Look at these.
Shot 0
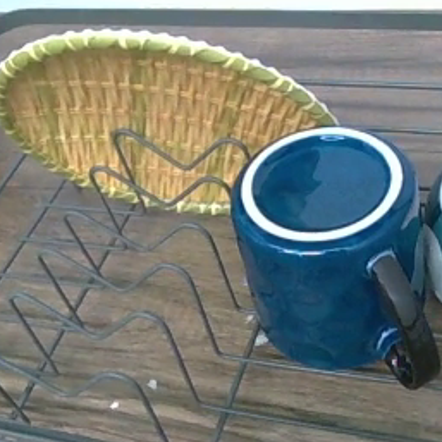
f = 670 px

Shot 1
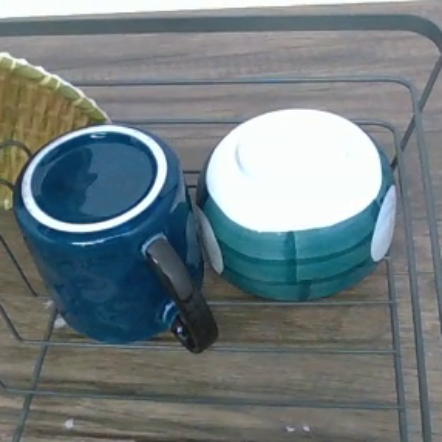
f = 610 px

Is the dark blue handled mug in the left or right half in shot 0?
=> Right.
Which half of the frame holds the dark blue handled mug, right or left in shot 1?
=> Left.
